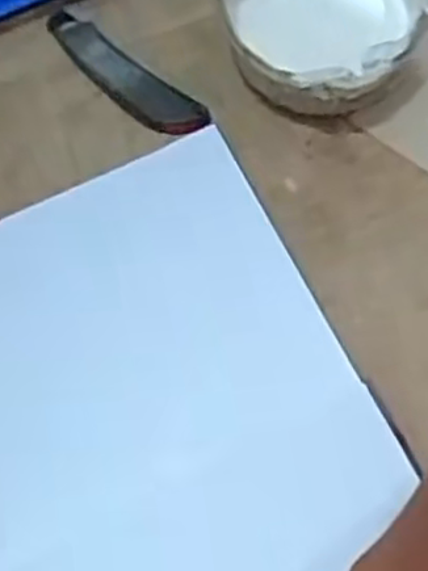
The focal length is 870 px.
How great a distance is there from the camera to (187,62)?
0.63 m

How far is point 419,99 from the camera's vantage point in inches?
23.92

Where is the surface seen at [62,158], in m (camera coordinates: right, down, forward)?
(-0.106, -0.090, 0.628)

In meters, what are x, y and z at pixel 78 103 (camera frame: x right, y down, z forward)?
(-0.097, -0.133, 0.641)

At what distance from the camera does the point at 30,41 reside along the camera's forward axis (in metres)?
0.66

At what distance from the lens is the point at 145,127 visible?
623 millimetres

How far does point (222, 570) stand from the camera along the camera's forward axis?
0.52m

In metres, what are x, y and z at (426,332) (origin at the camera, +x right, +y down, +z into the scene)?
(0.137, 0.030, 0.552)

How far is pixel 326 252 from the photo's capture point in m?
0.58

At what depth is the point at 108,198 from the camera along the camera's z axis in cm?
58.9

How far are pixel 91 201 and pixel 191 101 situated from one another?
10.5 centimetres

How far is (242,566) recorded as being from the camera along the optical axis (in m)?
0.53

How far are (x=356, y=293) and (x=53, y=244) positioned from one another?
0.20m

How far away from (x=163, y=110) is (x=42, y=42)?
0.11m

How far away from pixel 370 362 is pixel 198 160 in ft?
0.60

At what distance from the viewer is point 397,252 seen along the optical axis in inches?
22.75
